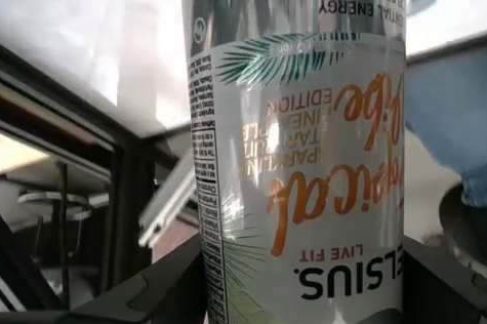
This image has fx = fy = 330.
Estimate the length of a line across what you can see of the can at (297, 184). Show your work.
Physical size ≈ 4.8 cm
Opposite edges: (197, 184), (402, 184)
Apparent size = 402 - 197 = 205 px
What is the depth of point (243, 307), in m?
0.075
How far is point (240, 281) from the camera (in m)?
0.075
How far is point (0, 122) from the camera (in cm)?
25.6
